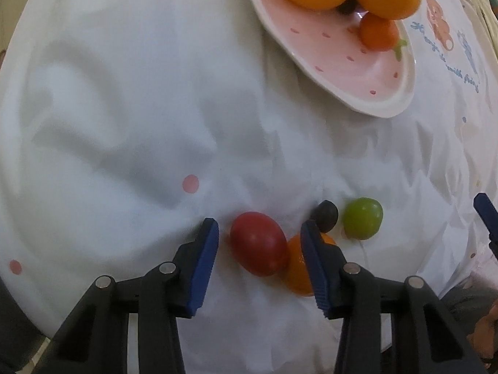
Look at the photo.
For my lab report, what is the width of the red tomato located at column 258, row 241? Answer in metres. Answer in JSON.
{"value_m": 0.029}
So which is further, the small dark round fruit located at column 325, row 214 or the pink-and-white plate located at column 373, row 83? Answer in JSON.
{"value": "pink-and-white plate"}
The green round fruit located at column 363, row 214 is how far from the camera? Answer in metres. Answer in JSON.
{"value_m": 0.147}
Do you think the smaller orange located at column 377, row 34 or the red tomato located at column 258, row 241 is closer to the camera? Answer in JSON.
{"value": "red tomato"}
